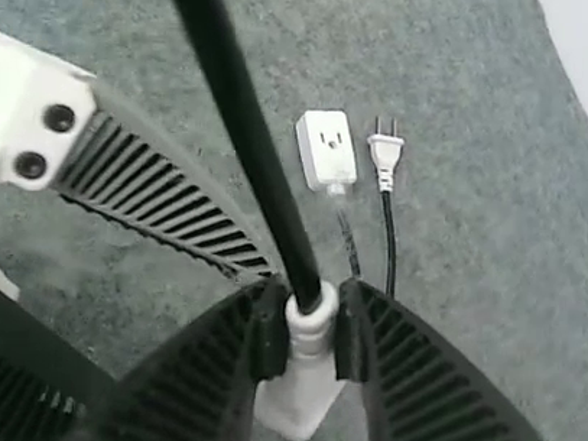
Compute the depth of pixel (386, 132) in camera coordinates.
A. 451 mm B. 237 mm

A.

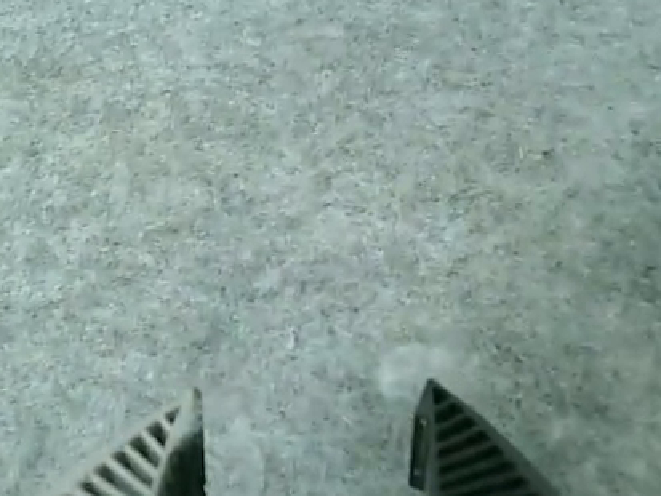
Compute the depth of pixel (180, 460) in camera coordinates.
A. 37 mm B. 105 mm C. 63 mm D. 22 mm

B.

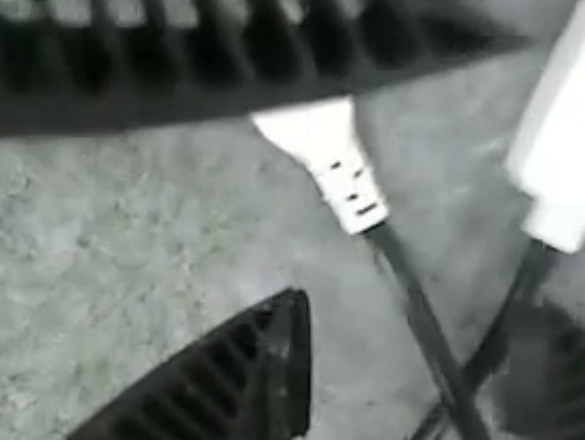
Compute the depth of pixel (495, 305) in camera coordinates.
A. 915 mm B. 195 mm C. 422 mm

B.

